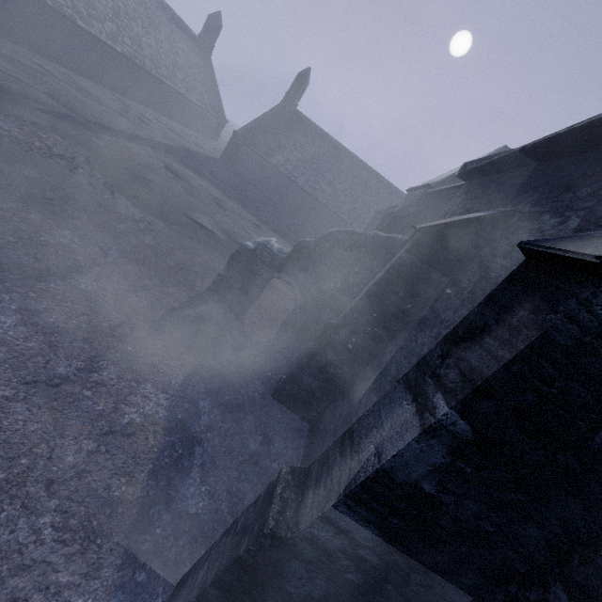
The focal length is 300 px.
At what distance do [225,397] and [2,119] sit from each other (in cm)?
1165

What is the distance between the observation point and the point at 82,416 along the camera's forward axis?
166 inches

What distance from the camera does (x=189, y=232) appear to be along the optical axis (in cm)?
1159

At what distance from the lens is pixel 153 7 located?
97.1 feet

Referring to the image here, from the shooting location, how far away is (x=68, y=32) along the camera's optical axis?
20.3m

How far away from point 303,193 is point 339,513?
32.2 meters

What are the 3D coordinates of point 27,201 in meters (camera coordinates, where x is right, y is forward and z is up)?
(-6.50, 7.16, 2.36)

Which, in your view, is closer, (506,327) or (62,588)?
(506,327)

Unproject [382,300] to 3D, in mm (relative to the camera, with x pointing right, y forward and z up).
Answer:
(1576, 5832, 9)

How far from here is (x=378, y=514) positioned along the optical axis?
1.88m

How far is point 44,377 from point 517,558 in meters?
5.57

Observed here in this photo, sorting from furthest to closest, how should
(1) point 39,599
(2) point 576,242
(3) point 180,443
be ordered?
1. (3) point 180,443
2. (1) point 39,599
3. (2) point 576,242

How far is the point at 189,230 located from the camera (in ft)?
38.5

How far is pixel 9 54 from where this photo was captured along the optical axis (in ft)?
51.7

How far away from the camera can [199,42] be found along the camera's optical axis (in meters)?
38.3

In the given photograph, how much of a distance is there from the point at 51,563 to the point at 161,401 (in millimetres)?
2338

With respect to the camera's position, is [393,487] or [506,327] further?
[393,487]

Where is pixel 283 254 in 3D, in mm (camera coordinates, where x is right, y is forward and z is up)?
(-557, 9633, 1490)

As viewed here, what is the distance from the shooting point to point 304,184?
103ft

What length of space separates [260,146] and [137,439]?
32687mm

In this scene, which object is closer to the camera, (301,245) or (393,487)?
(393,487)

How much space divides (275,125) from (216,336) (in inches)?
1286

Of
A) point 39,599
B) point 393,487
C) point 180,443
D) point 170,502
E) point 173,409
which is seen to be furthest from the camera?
point 173,409
